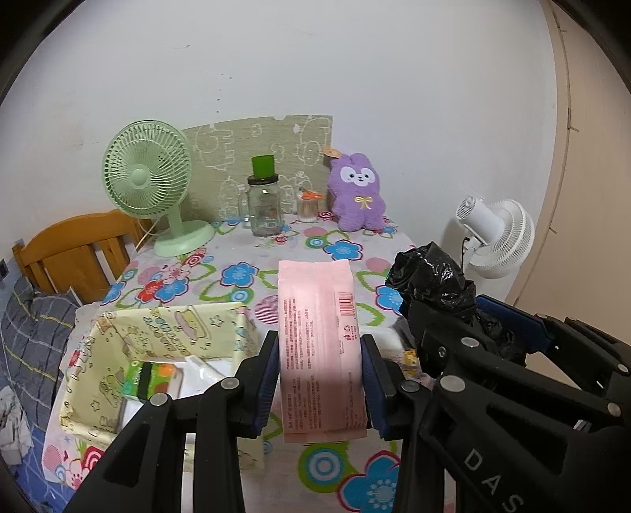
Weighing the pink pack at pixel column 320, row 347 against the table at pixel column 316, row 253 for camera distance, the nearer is the pink pack.
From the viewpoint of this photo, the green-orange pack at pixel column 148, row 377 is 22 cm away.
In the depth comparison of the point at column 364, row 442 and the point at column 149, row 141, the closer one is the point at column 364, row 442.
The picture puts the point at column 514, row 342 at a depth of 9 cm.
